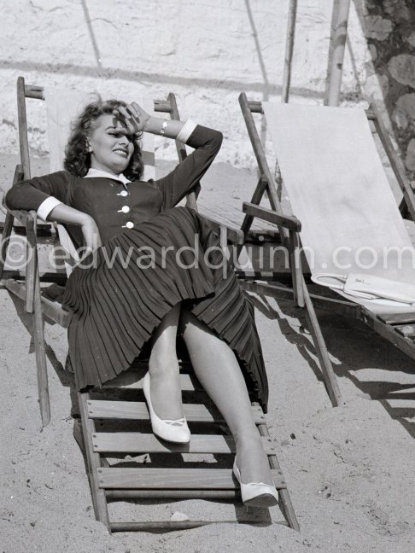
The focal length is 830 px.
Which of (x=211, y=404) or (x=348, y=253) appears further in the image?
(x=348, y=253)

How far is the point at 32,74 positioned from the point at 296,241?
8.11ft

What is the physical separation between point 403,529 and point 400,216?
196 cm

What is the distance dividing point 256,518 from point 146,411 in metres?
0.51

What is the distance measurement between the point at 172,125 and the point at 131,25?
2105 millimetres

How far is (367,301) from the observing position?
3.53 meters

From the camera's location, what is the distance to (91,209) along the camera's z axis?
3.30 meters

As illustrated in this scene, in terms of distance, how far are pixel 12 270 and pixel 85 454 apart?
4.33 ft

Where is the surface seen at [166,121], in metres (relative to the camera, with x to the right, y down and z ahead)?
(-0.18, -0.68, 3.66)

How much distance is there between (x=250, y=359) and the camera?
286 cm

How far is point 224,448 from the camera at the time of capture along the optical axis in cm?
279

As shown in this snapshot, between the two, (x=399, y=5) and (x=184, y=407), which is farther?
(x=399, y=5)

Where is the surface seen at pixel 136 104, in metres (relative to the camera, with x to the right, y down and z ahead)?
(-0.31, -0.75, 3.63)

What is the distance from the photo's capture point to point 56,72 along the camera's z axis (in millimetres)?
5348

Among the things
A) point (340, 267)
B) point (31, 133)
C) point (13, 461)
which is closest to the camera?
point (13, 461)

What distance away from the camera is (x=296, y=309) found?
424 centimetres

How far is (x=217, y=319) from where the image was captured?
2.81 m

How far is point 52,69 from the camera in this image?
5336 mm

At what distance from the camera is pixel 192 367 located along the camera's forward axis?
3.02 m

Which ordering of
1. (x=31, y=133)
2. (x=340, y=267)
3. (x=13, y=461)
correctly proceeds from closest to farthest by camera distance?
(x=13, y=461) → (x=340, y=267) → (x=31, y=133)

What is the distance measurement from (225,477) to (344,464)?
20.5 inches

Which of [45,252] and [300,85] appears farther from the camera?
[300,85]

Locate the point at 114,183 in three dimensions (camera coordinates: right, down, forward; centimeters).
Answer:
(-38, -38, 341)
